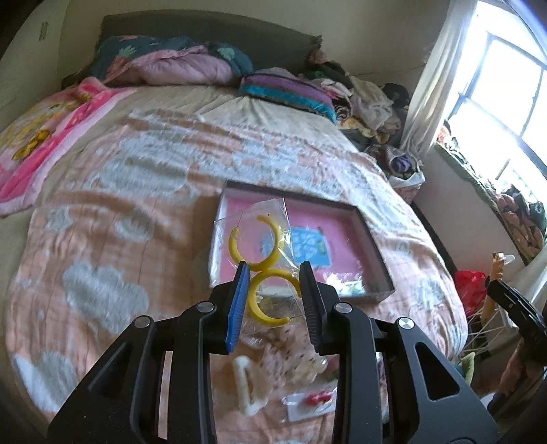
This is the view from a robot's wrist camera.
Prompt: Depth ordering question: the spot at pixel (128,247) in front of the white clip at (244,386) relative to the camera? (yes/no)
Response: no

Prompt: Taking depth into account, what's the distance between the spot at pixel (391,77) and the white clip at (244,386)? Use centimeters.
Response: They're about 261.6 centimetres apart.

Prompt: Tell me the distance from the viewpoint to the spot at pixel (228,136). Use centimeters.
Response: 58.1 centimetres, roughly.

Prompt: please estimate depth for the spot at pixel (259,181)
Use centimeters.
Response: It's roughly 47.7 centimetres from the lens.

